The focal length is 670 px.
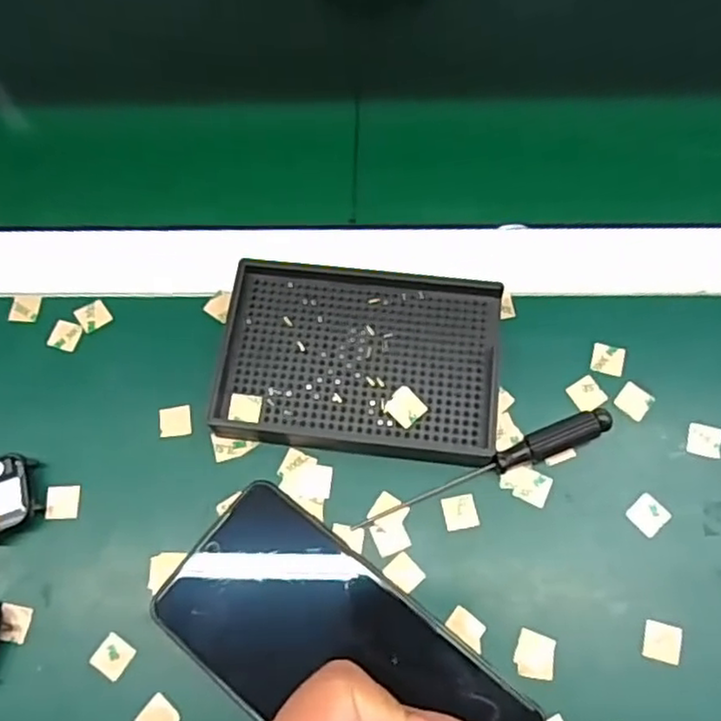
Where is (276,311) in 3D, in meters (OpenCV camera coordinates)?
(-0.043, -0.025, 0.345)

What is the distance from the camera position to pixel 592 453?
0.326 metres

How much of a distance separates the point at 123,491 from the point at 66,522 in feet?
0.100

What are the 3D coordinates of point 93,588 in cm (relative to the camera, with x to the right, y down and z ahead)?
(-12.4, 10.6, 31.2)

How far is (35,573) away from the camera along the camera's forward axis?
318mm

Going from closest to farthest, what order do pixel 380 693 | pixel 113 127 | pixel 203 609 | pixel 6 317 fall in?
pixel 380 693 < pixel 203 609 < pixel 6 317 < pixel 113 127

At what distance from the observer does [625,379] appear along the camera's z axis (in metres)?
0.339

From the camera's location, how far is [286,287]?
35.0 centimetres

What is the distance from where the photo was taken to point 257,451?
1.099 ft

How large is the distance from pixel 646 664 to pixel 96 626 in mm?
246

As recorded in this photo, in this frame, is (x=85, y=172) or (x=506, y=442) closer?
(x=506, y=442)

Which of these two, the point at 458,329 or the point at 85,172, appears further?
the point at 85,172

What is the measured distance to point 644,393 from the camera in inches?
13.19

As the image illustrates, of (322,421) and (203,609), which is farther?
(322,421)

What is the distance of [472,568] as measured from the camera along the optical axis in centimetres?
30.9

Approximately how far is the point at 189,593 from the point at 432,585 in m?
0.108

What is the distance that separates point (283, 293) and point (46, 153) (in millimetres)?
727

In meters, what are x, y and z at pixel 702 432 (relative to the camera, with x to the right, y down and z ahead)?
(0.167, 0.035, 0.327)

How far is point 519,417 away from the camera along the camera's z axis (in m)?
0.334

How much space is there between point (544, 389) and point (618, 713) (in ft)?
0.483

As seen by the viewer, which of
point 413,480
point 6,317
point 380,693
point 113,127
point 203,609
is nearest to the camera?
point 380,693

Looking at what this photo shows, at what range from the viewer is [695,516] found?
31.4 centimetres

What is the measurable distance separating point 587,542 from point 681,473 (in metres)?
0.058
